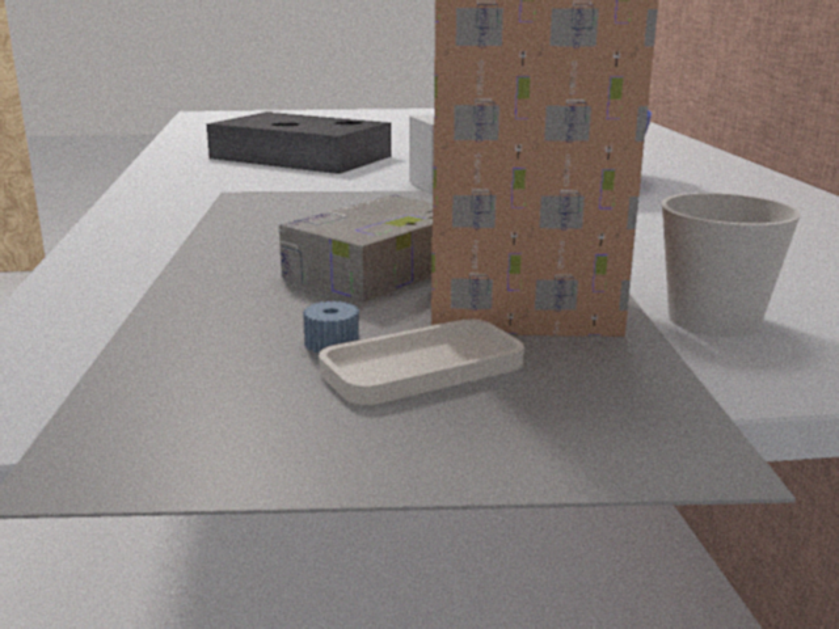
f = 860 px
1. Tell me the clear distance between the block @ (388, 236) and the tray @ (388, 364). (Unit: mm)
89 mm
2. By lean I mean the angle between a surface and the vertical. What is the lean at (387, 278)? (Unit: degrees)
0°
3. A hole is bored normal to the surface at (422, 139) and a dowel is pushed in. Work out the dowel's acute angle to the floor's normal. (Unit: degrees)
90°
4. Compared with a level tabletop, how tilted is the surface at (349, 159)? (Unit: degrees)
90°
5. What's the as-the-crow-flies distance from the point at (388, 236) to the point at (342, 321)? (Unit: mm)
122 mm
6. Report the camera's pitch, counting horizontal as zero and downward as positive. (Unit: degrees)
21°
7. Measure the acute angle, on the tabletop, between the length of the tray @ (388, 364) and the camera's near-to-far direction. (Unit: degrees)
61°
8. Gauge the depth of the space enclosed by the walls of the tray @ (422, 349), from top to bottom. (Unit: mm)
8 mm
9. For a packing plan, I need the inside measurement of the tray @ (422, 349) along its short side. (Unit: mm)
54 mm
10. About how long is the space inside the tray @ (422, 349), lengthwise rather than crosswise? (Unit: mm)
112 mm
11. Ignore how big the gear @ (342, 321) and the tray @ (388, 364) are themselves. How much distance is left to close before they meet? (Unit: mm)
12 mm
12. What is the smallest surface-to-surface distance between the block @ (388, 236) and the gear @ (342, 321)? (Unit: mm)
60 mm
